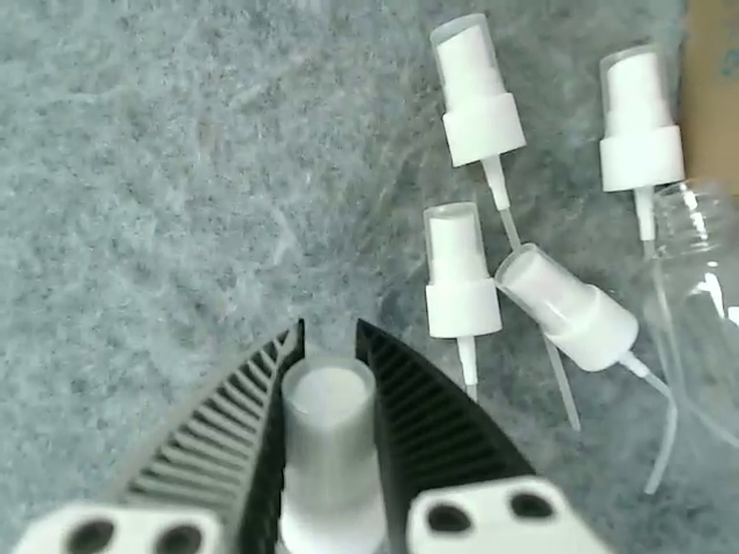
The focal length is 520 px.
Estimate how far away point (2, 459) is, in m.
0.180
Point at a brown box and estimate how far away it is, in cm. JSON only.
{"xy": [709, 87], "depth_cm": 15.6}
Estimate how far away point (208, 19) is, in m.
0.166
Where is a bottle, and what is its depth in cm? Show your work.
Pixel: (691, 276)
Opposite edges: (689, 181), (689, 416)
Size in the image = 416 - 181 = 235 px
True size: about 7.5 cm
Depth = focal length * true size / size in the image = 520 * 7.5 / 235 = 16.6 cm
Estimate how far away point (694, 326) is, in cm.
16.8
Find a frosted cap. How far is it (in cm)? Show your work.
Pixel: (455, 248)
Opposite edges: (426, 245), (481, 239)
Size in the image = sqrt((481 - 426)^2 + (245 - 239)^2) = 55 px
True size: about 1.7 cm
Depth = focal length * true size / size in the image = 520 * 1.7 / 55 = 16.1 cm
